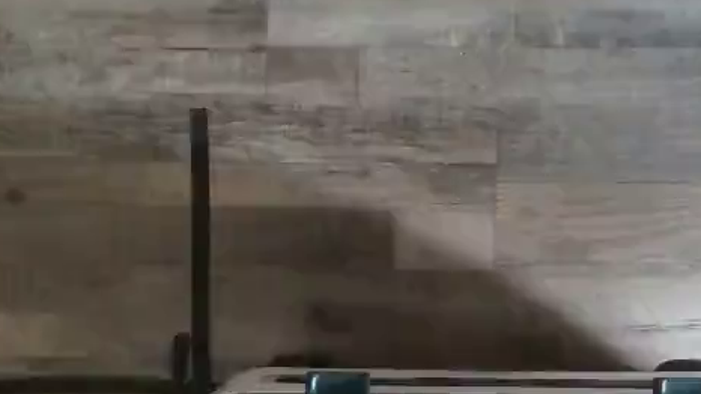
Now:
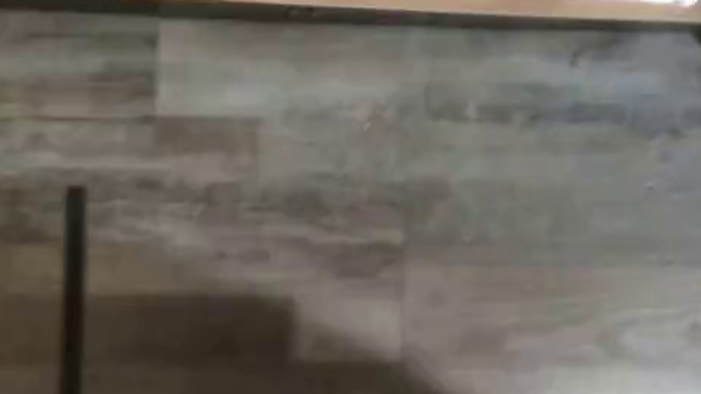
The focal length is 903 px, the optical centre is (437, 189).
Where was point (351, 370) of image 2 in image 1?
[447, 279]
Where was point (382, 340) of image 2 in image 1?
[475, 252]
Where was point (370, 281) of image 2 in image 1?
[464, 198]
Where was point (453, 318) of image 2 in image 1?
[541, 232]
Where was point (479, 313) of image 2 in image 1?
[565, 228]
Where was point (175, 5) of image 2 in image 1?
out of view
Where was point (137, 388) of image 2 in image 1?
[257, 291]
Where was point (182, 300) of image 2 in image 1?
[295, 213]
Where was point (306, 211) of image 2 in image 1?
[404, 132]
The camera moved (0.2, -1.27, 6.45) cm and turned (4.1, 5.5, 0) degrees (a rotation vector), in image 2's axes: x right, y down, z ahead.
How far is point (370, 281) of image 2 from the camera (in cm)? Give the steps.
In image 1: (464, 198)
Lens distortion: small
With the camera's turn undone = (464, 198) rotated by (-4.1, -5.5, 0) degrees = (377, 263)
Disparity in y = 263 - 281 = -18 px
Pixels from centre = 263 - 189 = 74 px
Depth = (focal length × move down - pixels from centre × move ahead) / disparity = (903 × (-1.27) - 74 × 6.45) / (-18) = (-1146.81 - 477.3) / (-18) = -1624.11 / (-18) = 90.2 cm
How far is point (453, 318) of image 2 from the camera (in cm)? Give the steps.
In image 1: (541, 232)
Lens distortion: small
With the camera's turn undone = (541, 232) rotated by (-4.1, -5.5, 0) degrees = (454, 297)
Disparity in y = 297 - 318 = -21 px
Pixels from centre = 297 - 189 = 108 px
Depth = (focal length × move down - pixels from centre × move ahead) / disparity = (903 × (-1.27) - 108 × 6.45) / (-21) = (-1146.81 - 696.6) / (-21) = -1843.41 / (-21) = 87.8 cm
